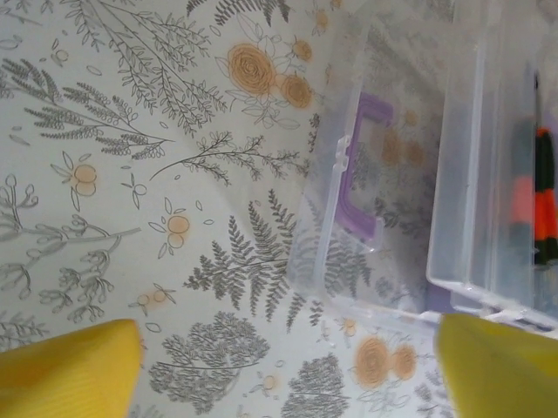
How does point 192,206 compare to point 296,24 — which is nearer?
point 192,206

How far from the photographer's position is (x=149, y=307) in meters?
0.193

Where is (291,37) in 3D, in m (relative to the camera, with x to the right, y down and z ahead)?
(0.008, -0.142, 0.278)

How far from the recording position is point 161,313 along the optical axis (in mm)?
196

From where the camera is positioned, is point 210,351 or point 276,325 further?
point 276,325

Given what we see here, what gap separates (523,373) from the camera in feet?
0.204

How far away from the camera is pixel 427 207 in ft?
1.133

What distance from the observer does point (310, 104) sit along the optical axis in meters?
0.280

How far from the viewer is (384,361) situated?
0.936ft

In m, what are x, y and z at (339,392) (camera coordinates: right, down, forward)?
(0.044, 0.139, 0.256)

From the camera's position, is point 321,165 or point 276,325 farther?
point 321,165

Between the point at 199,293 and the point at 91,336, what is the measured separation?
0.131m

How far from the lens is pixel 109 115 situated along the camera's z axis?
0.196m

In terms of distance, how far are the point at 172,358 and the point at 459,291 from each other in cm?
16.0

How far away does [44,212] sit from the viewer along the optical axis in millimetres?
172

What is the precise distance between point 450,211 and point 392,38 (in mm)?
266

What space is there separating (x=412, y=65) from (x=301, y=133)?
0.186m

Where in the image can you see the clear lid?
(392, 218)
